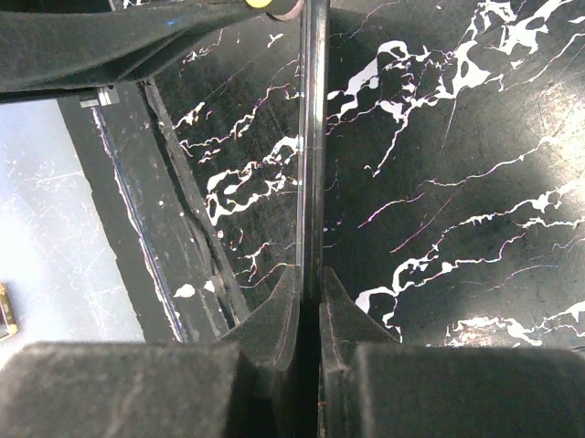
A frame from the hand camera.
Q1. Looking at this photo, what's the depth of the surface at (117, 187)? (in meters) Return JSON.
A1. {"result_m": 0.432}

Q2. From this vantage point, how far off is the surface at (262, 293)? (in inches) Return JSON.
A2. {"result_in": 13.5}

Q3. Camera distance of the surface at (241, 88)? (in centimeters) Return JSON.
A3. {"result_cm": 33.2}

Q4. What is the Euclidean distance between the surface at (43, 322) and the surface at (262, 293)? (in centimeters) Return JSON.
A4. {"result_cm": 37.8}

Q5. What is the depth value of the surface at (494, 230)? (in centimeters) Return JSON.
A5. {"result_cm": 23.9}

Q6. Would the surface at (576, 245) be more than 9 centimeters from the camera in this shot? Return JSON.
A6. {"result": true}

